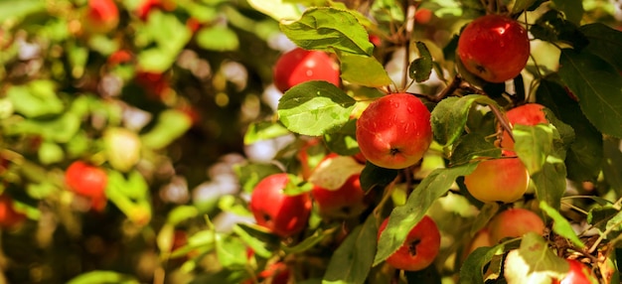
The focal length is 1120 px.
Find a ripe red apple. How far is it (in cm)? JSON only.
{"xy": [394, 131], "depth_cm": 70.9}
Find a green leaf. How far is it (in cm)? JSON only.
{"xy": [416, 208], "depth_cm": 67.2}
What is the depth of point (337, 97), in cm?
75.6
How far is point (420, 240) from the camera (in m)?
0.788
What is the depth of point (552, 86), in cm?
84.3
